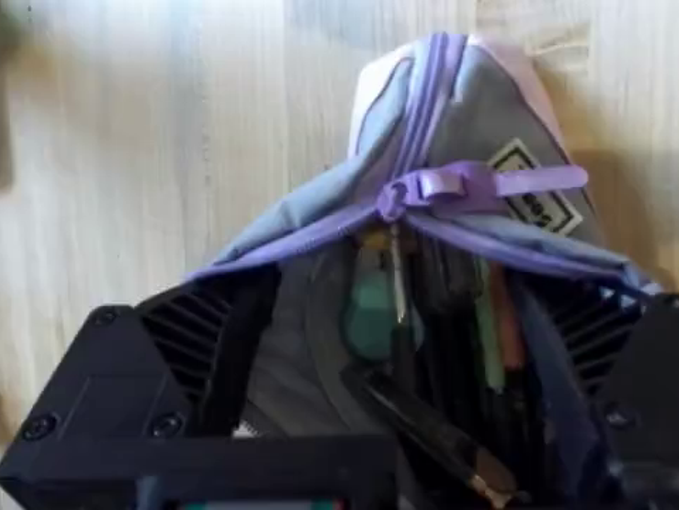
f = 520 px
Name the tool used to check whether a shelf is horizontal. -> A spirit level.
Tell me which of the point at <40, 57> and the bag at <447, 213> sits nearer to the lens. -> The closer one is the bag at <447, 213>.
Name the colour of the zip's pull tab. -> Light purple.
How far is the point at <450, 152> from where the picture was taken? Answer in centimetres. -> The depth is 19 centimetres.
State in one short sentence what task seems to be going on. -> The gripper seems to be opening the pouch or handling the things in it.
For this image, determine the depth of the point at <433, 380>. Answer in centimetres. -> The depth is 21 centimetres.
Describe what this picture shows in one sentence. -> A black two-fingered gripper is at an open grey pencil case with purple zips, which holds pens and other items and lies on a pale wooden surface.
